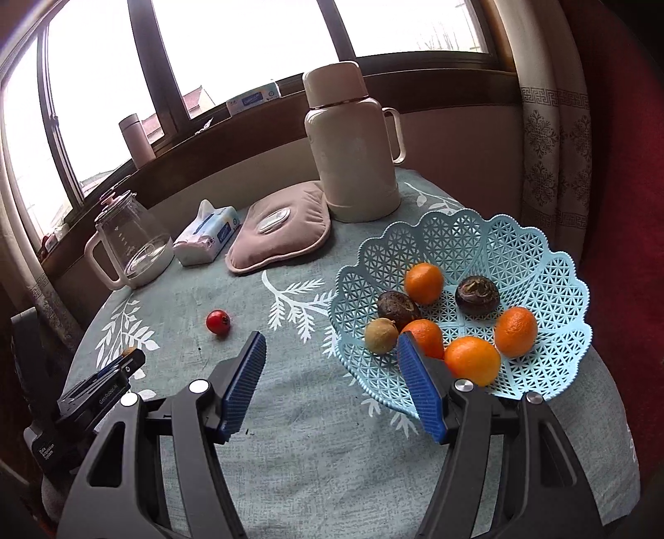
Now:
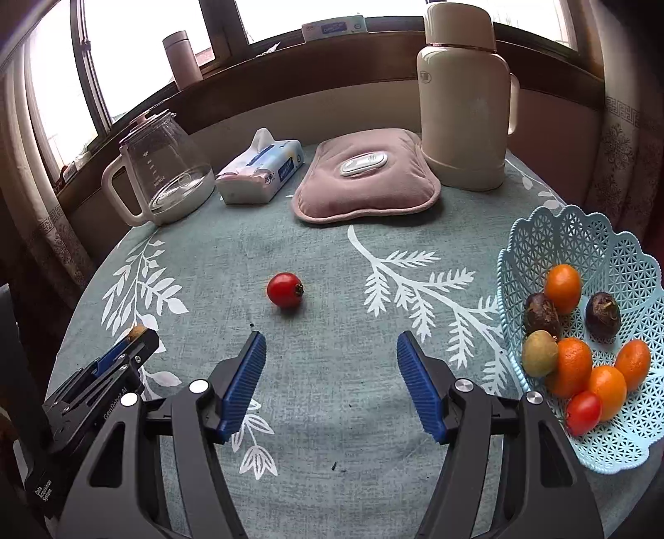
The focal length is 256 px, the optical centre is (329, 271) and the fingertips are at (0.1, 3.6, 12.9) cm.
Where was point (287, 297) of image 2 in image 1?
[218, 326]
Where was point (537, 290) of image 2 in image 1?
[403, 290]
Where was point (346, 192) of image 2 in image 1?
[260, 245]
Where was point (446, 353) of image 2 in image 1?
[321, 348]
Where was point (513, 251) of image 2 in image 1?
[363, 264]
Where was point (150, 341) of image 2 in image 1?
[137, 357]
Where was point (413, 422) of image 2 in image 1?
[296, 396]
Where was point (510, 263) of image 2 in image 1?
[360, 274]
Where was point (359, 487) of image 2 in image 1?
[263, 445]
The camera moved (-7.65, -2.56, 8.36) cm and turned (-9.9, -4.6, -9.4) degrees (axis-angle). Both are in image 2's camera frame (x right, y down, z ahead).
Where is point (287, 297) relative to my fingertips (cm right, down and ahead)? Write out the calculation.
Same point in image 1: (218, 326)
Lens distortion: too large to triangulate
Depth: about 20.2 cm
Right of the camera = (x - centre x) * depth / focal length = (287 - 329) * 20.2 / 256 = -3.3 cm
Down from the camera = (y - centre y) * depth / focal length = (297 - 271) * 20.2 / 256 = 2.1 cm
From the fingertips = (right, down, depth) - fingertips = (-3.3, 2.1, 20.2) - (0.1, 3.6, 12.9) = (-3.4, -1.5, 7.3) cm
Between the fingers? no
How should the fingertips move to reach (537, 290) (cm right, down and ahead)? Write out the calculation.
Same point in image 1: (403, 290)
Lens distortion: too large to triangulate
Depth: about 15.5 cm
Right of the camera: about 16.7 cm
Down from the camera: about 1.5 cm
From the fingertips = (right, down, depth) - fingertips = (16.7, 1.5, 15.5) - (0.1, 3.6, 12.9) = (16.6, -2.1, 2.6) cm
Between the fingers? no
